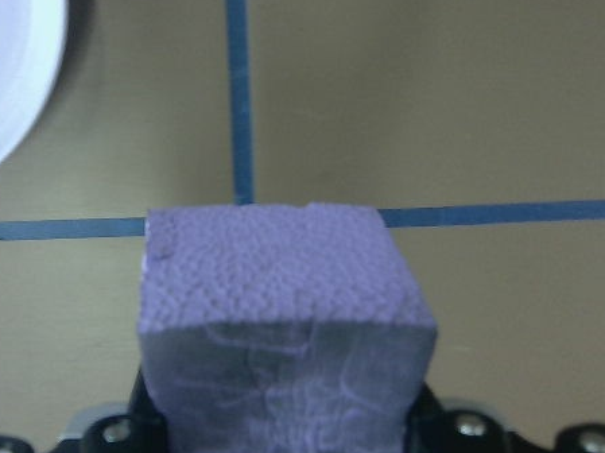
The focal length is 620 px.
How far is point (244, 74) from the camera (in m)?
0.294
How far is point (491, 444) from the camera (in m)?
0.107
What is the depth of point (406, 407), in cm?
11.8
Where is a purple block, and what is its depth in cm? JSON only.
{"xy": [278, 326], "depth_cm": 11.5}
